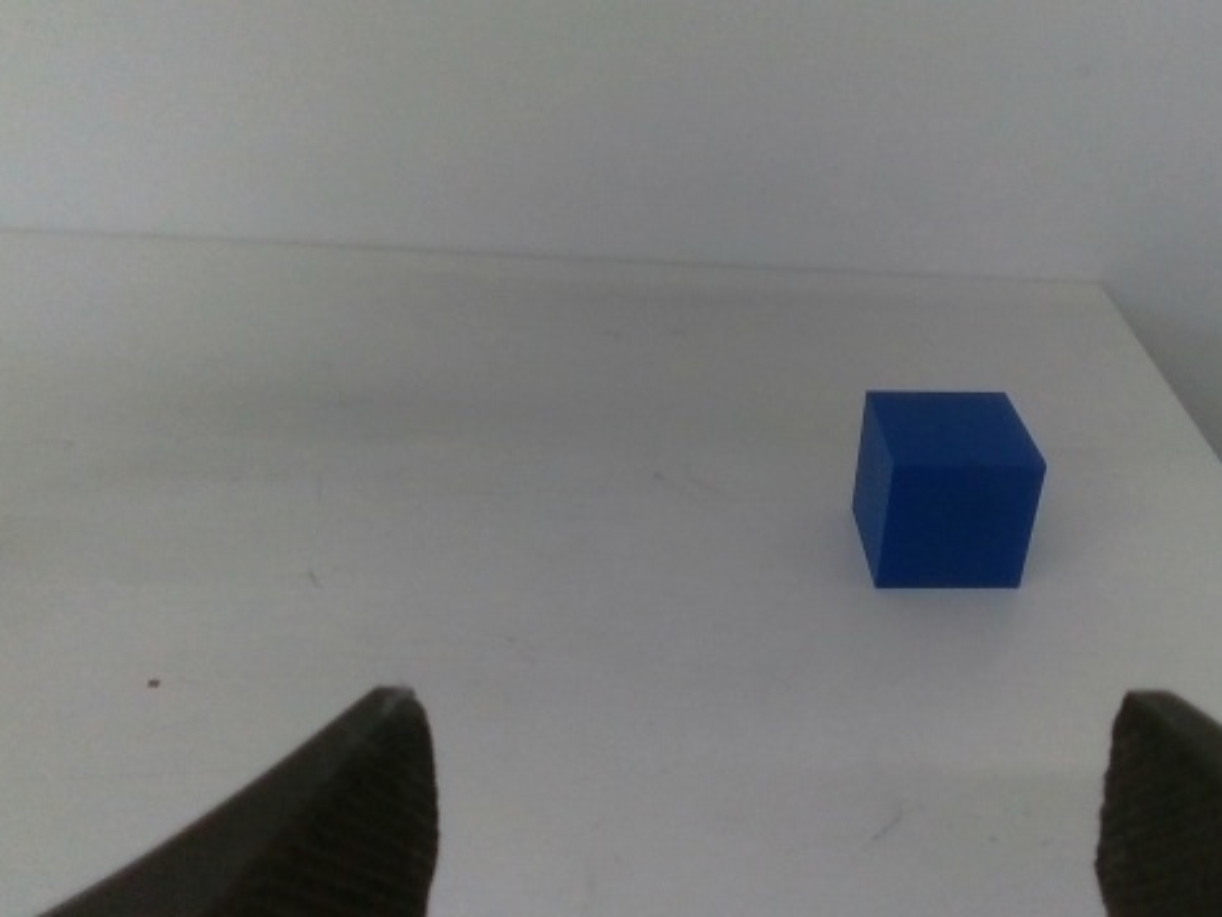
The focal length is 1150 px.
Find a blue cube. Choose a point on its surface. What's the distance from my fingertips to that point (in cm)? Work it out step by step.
Where the fingertips would meet: at (779, 763), depth ≈ 11.9 cm
Blue cube: at (950, 462), depth ≈ 37.9 cm
Ahead = object depth − fingertip depth = 37.9 − 11.9 = 26.0 cm
Right of the fingertips ≈ 7.1 cm
Down from the fingertips ≈ -3.0 cm
Distance = √(ahead² + right² + down²) = √(26.0² + 7.1² + (-3.0)²) = 27.1 cm
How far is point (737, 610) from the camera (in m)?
0.394
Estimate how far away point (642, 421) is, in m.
0.494
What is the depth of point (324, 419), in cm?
47.1
